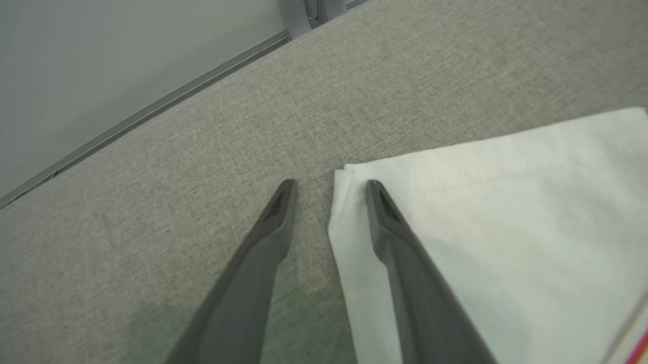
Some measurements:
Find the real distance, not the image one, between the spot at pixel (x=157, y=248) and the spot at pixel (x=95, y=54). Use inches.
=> 13.8 inches
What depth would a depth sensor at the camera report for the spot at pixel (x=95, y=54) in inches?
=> 11.9 inches
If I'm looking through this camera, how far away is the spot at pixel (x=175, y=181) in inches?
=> 4.3 inches
